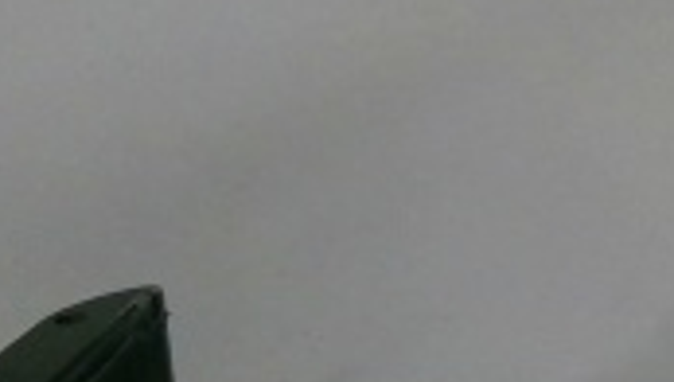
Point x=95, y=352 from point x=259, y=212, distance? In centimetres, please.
6.7 centimetres
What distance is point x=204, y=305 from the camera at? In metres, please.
0.137 metres
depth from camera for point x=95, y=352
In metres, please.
0.081 metres
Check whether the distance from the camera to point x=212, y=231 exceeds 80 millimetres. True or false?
true
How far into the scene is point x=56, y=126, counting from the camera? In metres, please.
0.161 metres
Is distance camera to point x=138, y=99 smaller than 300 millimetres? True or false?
true
